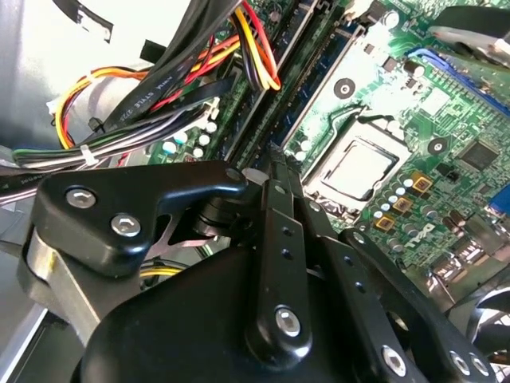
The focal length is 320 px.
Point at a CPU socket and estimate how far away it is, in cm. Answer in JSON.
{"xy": [358, 163], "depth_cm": 19.6}
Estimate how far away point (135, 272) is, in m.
0.073
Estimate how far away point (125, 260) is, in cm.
6.9
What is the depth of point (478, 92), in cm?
16.9
